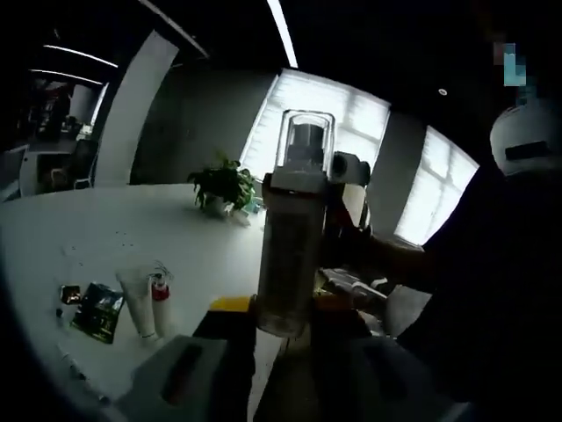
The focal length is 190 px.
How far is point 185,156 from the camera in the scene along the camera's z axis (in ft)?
8.507

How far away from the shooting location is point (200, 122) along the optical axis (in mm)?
2494

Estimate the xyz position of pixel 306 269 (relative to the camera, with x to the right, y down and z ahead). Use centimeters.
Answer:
(1.2, 3.1, 9.6)

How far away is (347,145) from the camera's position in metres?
2.296

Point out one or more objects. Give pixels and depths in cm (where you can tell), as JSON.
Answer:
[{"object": "potted plant", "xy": [225, 186], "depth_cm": 98.9}, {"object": "red-collared bottle", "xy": [159, 303], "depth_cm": 23.4}, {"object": "dark leaflet", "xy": [98, 309]}, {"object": "table", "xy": [53, 237]}, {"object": "white tube", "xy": [140, 303], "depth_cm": 19.6}, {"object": "pale bottle", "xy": [290, 264], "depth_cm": 9.6}]

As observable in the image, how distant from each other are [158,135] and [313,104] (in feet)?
8.869

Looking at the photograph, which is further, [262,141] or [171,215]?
[262,141]

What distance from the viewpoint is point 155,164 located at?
2651 mm

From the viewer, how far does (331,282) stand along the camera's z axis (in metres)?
1.521

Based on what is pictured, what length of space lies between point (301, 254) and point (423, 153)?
2.932 meters

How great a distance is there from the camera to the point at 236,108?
240.3cm

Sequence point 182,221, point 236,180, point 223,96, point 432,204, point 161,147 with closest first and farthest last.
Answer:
point 182,221 < point 236,180 < point 432,204 < point 223,96 < point 161,147

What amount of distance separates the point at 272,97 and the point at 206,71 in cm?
141.5

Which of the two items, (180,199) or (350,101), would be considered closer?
(180,199)

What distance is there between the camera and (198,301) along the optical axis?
0.409 meters

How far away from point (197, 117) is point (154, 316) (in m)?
3.066

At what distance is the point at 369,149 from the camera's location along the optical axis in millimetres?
2241

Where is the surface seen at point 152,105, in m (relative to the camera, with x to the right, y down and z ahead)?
(-2.485, -1.989, 2.385)
